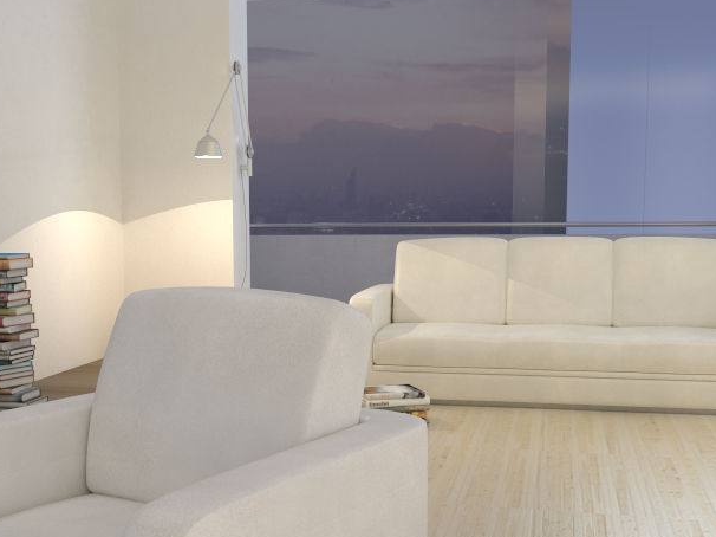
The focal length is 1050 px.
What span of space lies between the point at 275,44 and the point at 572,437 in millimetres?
9421

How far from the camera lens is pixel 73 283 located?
5.72 meters

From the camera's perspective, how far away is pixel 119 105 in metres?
6.34

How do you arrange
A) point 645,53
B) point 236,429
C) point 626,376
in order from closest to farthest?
point 236,429 < point 626,376 < point 645,53

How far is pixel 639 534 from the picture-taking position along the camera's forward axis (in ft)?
11.0

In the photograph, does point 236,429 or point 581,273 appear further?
point 581,273

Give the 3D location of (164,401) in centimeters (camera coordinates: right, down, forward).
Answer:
(-43, 30, 230)

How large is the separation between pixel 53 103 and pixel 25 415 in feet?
11.6

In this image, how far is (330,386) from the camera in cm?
216

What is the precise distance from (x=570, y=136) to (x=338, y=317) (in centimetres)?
653

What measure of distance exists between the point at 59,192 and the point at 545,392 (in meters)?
2.76

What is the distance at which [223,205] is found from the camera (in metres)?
6.25

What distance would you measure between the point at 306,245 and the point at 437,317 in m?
4.10

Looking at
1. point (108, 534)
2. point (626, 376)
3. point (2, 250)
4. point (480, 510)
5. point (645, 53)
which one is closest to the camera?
point (108, 534)

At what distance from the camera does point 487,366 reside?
17.9 feet

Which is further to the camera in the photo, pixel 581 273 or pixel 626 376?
pixel 581 273

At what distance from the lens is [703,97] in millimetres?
8208

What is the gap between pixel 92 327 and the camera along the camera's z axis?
5.96 metres

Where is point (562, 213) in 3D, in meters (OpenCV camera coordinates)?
(1.61, -0.43, 8.45)

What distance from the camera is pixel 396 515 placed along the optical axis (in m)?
2.13

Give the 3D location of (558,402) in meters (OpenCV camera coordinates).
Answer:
(1.02, 0.69, 5.39)

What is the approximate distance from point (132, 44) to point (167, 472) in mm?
4521

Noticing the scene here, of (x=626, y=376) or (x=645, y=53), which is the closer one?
(x=626, y=376)
